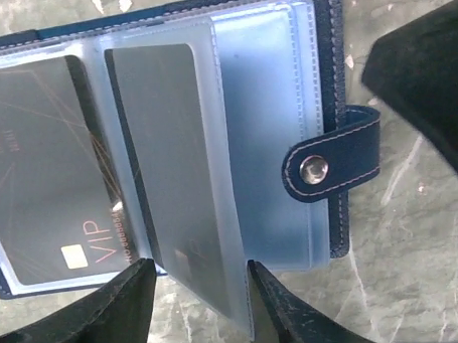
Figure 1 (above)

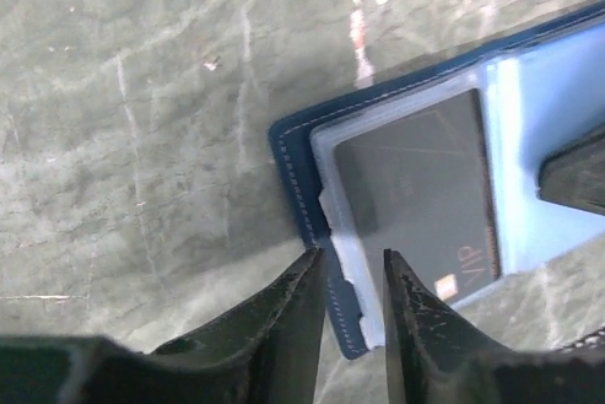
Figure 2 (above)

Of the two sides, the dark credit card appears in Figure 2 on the right.
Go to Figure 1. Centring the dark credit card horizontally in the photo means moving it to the right.
